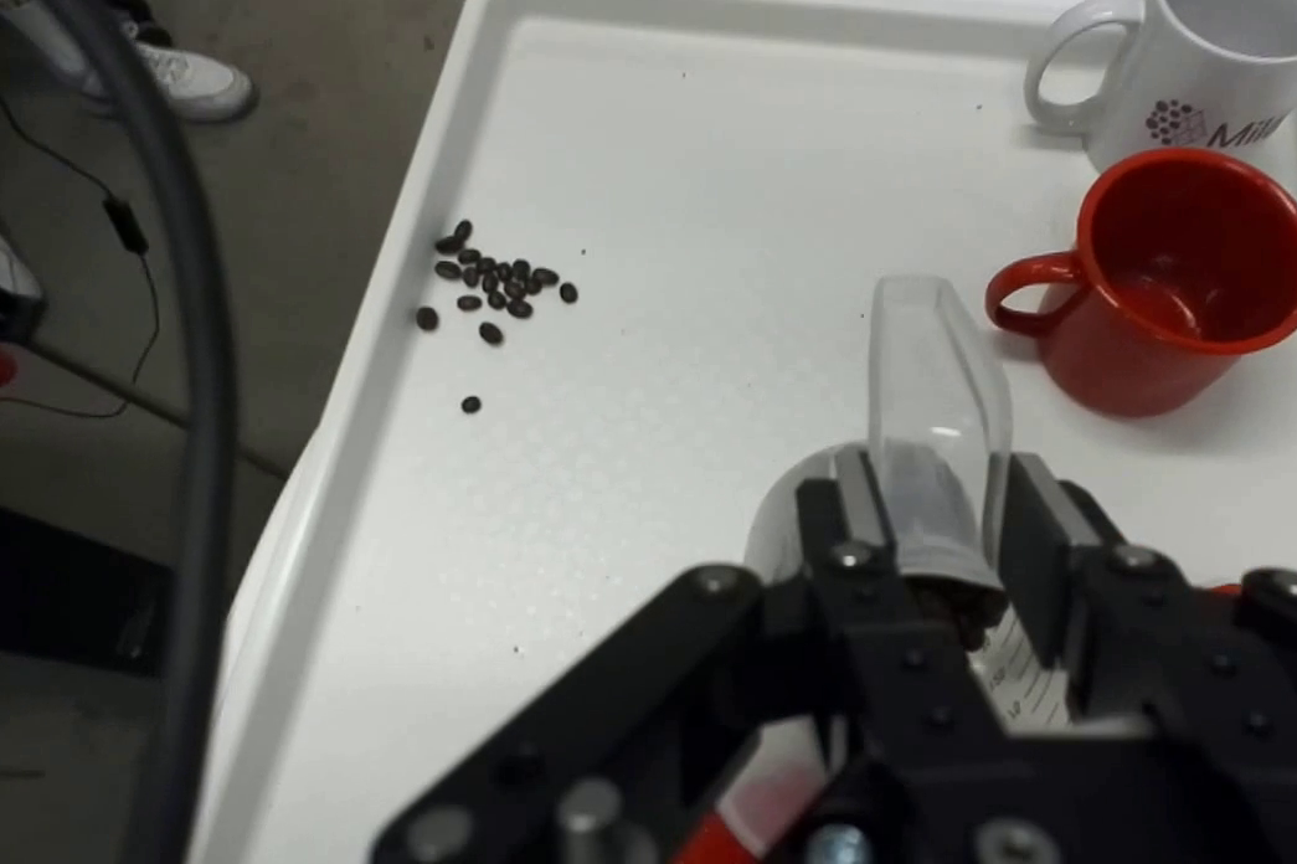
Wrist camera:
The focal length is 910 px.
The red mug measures eight centimetres across.
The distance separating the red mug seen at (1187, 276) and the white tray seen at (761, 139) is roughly twenty-one centimetres.
